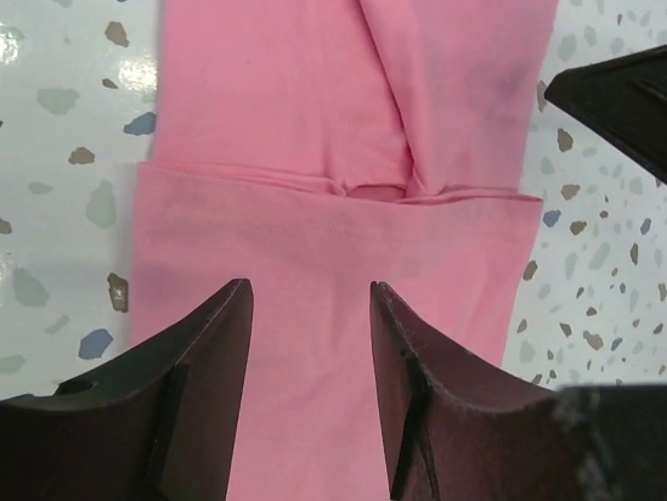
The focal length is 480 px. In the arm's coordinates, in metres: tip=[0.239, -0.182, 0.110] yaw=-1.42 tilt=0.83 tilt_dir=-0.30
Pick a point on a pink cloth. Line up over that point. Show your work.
Pink cloth: at (350, 60)
Spot straight below the gripper: (236, 243)
Offset right in the picture ~ 0.064 m
Offset up in the picture ~ 0.092 m
Picture right, in the arm's axes = (cos(yaw), sin(yaw)) = (cos(-1.42), sin(-1.42)) = (0.150, -0.989)
Picture up, in the arm's axes = (-sin(yaw), cos(yaw)) = (0.989, 0.150)
Move = offset right * picture right + offset up * picture up = 0.064 * (0.150, -0.989) + 0.092 * (0.989, 0.150) = (0.101, -0.049) m
Target = tip + move = (0.239, -0.182) + (0.101, -0.049) = (0.340, -0.231) m
Length of the move = sqrt(0.101**2 + (-0.049)**2) = 0.112 m
Lined up already (within 0.02 m)? 0.112 >= 0.02, so no
